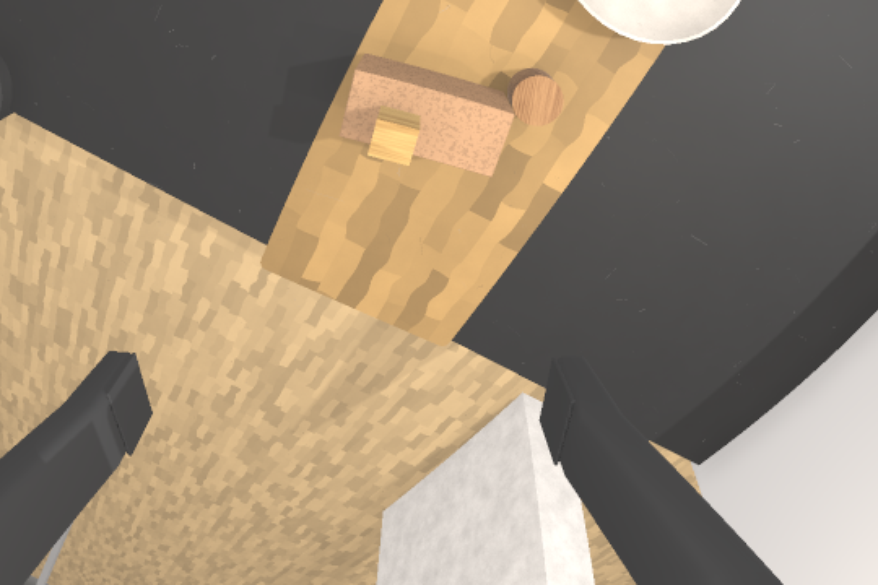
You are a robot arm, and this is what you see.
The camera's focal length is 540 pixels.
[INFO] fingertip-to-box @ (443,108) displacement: 0.049 meters right; 0.016 meters up; 0.295 meters forward.
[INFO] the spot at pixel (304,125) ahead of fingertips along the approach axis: 0.374 meters.
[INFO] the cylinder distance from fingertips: 0.350 meters.
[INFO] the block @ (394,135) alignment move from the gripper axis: 0.014 meters right; 0.001 meters up.
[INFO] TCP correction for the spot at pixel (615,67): 0.198 meters right; 0.053 meters up.
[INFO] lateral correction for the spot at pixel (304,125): 0.062 meters left.
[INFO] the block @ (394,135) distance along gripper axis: 0.266 meters.
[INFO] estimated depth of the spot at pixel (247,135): 0.456 meters.
